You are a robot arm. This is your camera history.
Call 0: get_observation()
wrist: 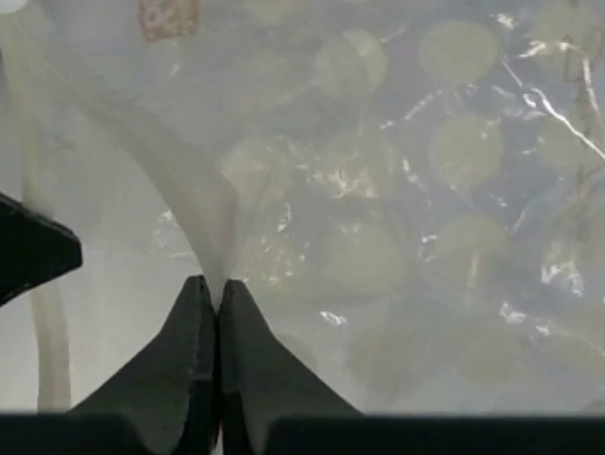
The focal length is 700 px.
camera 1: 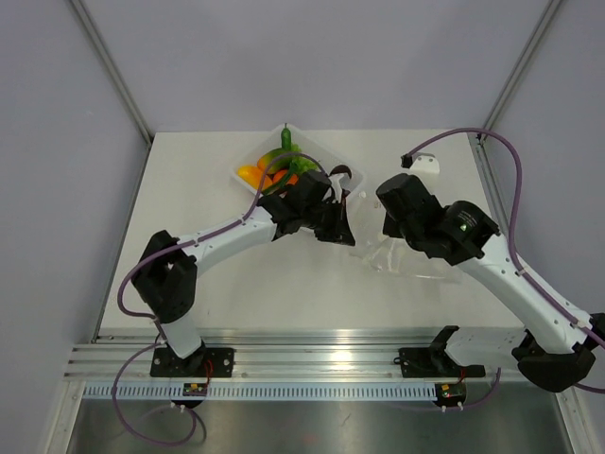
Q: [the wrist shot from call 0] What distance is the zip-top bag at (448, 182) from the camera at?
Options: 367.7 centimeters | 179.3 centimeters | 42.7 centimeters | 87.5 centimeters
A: 42.7 centimeters
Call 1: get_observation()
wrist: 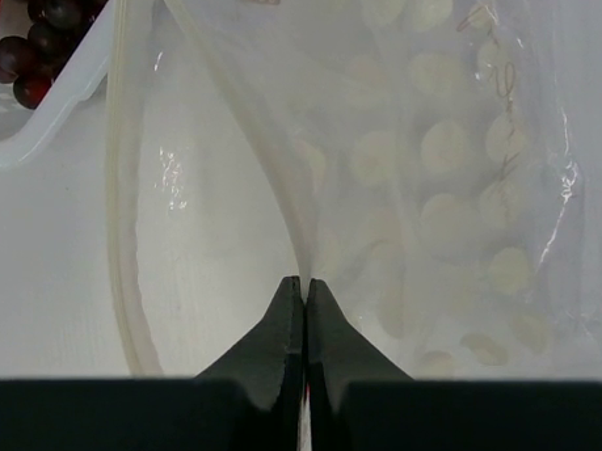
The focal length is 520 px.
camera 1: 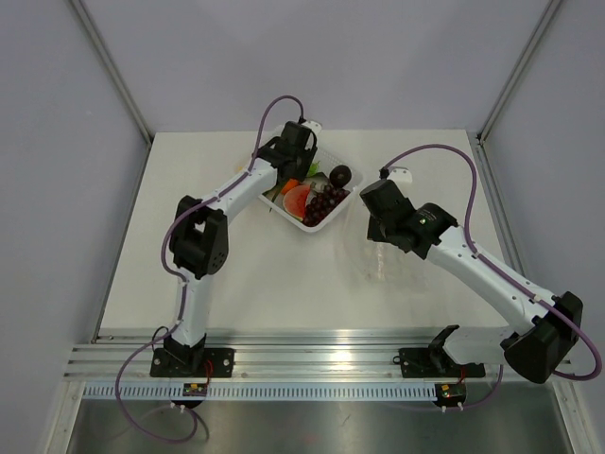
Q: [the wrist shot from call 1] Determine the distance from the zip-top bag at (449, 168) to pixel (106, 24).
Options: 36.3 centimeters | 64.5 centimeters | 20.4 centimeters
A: 20.4 centimeters
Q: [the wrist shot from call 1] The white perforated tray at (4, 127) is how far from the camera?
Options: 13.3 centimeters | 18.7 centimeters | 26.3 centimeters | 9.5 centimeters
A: 26.3 centimeters
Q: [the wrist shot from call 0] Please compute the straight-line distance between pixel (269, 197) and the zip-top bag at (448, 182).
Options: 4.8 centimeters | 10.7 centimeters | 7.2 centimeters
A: 10.7 centimeters
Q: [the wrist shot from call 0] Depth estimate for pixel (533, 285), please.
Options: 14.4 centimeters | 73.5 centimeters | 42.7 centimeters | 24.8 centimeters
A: 42.7 centimeters
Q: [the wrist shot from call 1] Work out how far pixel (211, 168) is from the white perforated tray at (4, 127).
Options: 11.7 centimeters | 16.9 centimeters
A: 11.7 centimeters
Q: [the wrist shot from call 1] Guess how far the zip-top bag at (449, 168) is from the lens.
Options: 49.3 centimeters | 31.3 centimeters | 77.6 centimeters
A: 31.3 centimeters
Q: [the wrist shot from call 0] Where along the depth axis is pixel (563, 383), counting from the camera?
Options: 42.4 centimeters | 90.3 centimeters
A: 42.4 centimeters
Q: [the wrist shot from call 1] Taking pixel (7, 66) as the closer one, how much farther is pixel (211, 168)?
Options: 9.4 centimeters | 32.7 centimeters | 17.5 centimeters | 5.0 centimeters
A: 5.0 centimeters
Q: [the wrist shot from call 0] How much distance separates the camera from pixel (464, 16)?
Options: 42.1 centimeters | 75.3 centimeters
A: 42.1 centimeters
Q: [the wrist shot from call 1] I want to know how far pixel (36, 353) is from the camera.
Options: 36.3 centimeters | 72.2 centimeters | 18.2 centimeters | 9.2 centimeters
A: 36.3 centimeters
